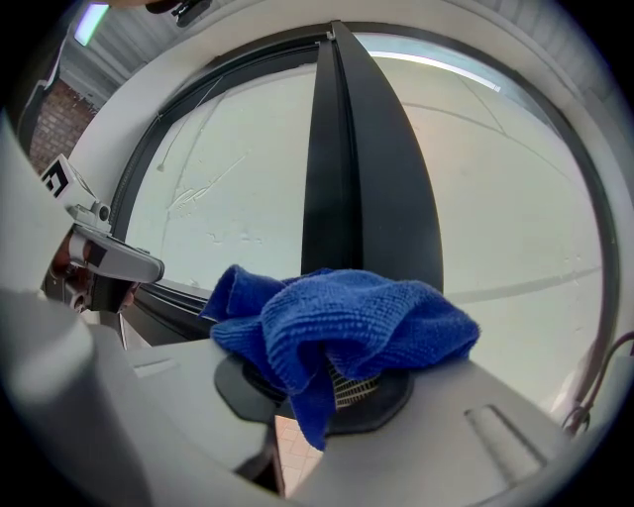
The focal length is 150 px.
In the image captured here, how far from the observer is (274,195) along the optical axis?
23.1 centimetres

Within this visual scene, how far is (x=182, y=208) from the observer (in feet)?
0.902

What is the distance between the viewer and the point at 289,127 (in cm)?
25.6

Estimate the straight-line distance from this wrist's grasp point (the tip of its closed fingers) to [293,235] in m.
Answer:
0.134

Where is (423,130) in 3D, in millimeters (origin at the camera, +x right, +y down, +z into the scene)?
(209, -239, 209)

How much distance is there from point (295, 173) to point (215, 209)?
169mm

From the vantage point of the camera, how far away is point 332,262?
11.7 cm

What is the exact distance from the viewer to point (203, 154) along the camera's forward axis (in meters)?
0.297

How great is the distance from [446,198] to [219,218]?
389 mm

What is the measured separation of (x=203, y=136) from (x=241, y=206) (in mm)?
355

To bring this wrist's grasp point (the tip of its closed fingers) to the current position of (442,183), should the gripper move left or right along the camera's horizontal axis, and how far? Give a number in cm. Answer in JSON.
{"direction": "right", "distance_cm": 20.9}

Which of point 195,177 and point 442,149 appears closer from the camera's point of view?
point 442,149

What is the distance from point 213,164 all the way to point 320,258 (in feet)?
1.173

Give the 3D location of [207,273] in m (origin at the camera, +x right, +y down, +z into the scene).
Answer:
(-0.197, 0.041, 0.232)

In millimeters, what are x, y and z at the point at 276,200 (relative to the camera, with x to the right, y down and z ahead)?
(-65, -81, 229)

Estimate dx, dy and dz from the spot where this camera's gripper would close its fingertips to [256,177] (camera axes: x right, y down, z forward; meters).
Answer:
(-0.105, -0.186, 0.138)

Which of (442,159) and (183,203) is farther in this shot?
(183,203)

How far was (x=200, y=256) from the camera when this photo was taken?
0.788 ft

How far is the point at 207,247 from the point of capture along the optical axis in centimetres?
24.0

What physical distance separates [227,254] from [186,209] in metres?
0.184

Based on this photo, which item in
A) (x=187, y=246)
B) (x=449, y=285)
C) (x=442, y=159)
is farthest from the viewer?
(x=187, y=246)

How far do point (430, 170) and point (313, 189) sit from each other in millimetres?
216

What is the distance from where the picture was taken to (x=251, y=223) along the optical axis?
0.755 ft

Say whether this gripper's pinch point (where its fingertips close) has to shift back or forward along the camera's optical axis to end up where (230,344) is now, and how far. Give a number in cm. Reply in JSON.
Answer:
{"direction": "back", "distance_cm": 4.7}

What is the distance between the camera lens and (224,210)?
0.246 metres

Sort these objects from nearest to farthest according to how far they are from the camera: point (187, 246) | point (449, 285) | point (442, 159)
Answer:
point (449, 285) → point (442, 159) → point (187, 246)

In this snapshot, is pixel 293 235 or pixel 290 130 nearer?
pixel 293 235
